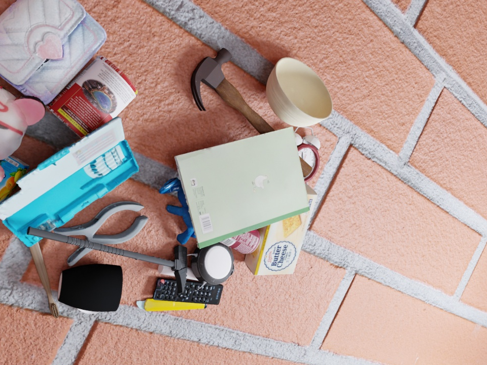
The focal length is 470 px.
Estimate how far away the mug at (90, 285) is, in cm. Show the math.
Edge pixels: (58, 288), (122, 288)
Physical span ≈ 11.5 cm
Span in the image = 122 - 58 = 64 px
Depth = focal length * physical span / span in the image = 470 * 11.5 / 64 = 84.5 cm
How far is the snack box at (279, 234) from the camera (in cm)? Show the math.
Edge pixels: (306, 184), (277, 274)
Physical span ≈ 20.7 cm
Span in the image = sqrt((306 - 277)^2 + (274 - 184)^2) = 95 px
Depth = focal length * physical span / span in the image = 470 * 20.7 / 95 = 102.4 cm
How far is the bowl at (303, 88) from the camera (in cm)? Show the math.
Edge pixels: (298, 60), (298, 127)
Physical span ≈ 13.6 cm
Span in the image = 127 - 60 = 67 px
Depth = focal length * physical span / span in the image = 470 * 13.6 / 67 = 95.4 cm
